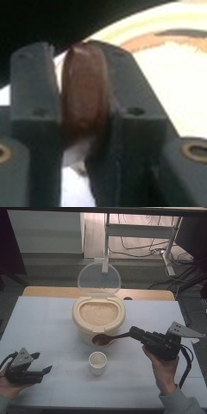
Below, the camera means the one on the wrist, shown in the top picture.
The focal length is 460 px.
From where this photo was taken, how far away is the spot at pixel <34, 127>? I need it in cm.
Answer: about 7.8 centimeters
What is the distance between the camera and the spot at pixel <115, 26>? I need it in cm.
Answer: about 35.2 centimeters
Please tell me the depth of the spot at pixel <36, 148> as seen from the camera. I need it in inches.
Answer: about 3.1 inches
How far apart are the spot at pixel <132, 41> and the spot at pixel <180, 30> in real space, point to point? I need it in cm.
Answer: about 3.5 centimeters
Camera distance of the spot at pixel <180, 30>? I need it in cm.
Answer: about 34.1 centimeters
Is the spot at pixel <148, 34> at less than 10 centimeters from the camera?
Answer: no
